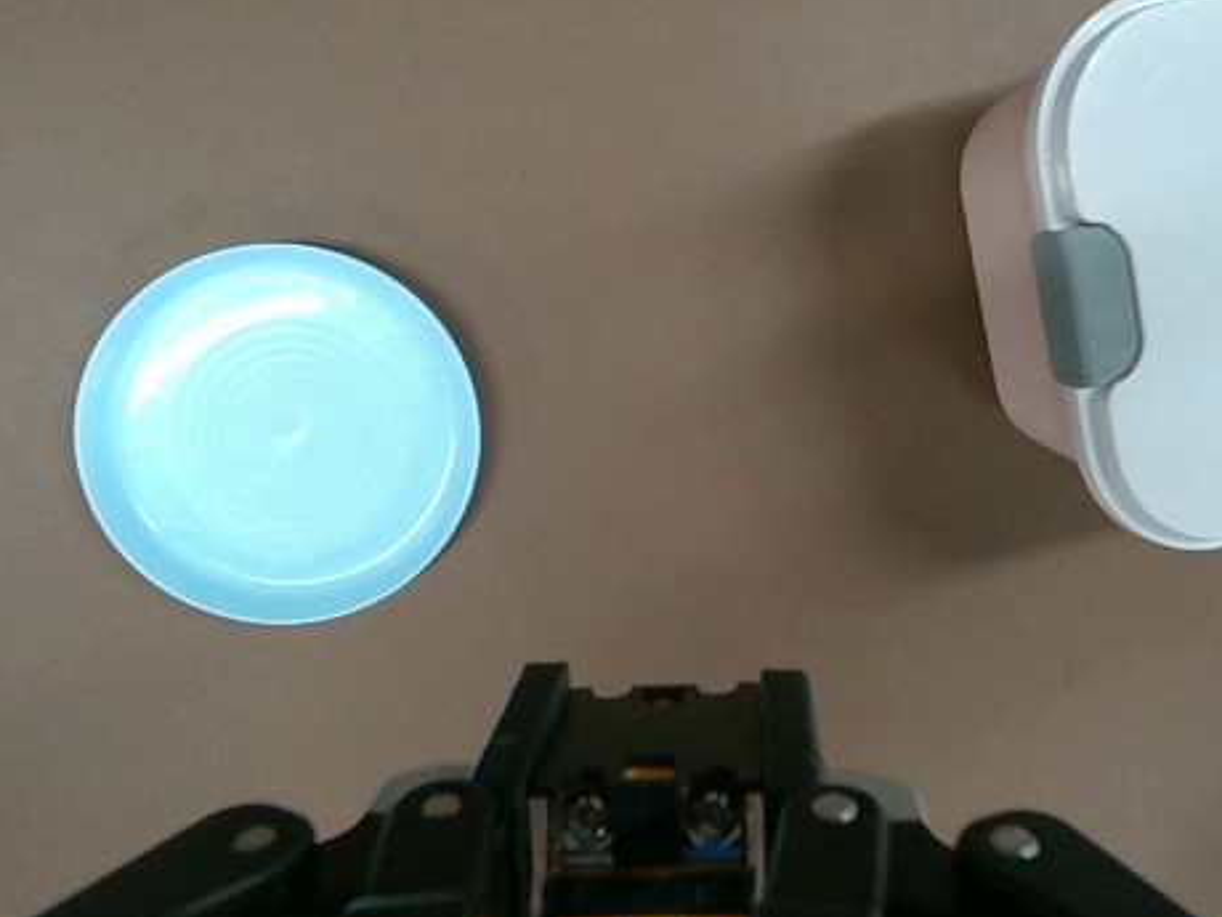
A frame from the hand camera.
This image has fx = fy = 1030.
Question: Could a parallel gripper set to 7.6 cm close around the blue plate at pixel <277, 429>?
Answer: no

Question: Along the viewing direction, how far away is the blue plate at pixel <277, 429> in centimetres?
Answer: Approximately 50.5 cm.

